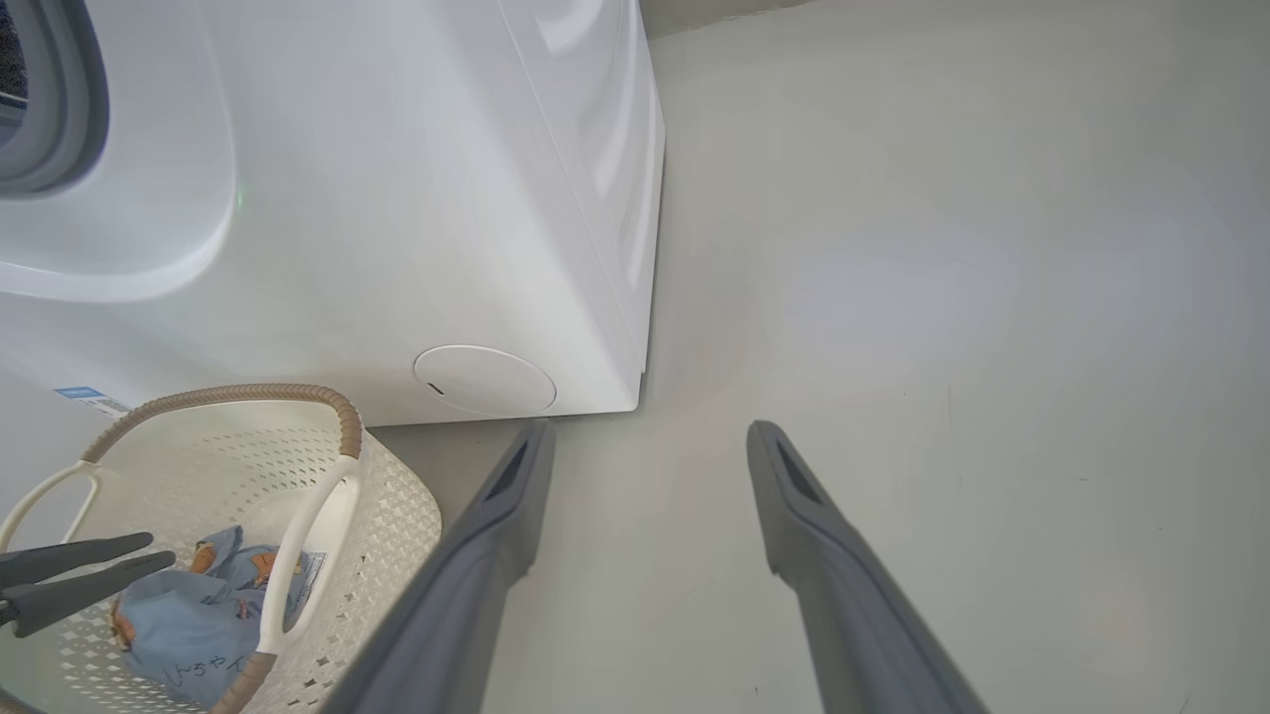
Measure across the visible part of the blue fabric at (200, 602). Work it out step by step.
Real size: about 12.3 cm
Edges: (150, 678), (240, 544)
Apparent size = sqrt((240 - 150)^2 + (678 - 544)^2) = 161 px
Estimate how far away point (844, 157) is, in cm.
52.9
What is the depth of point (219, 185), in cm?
24.1
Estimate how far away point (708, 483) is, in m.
0.365
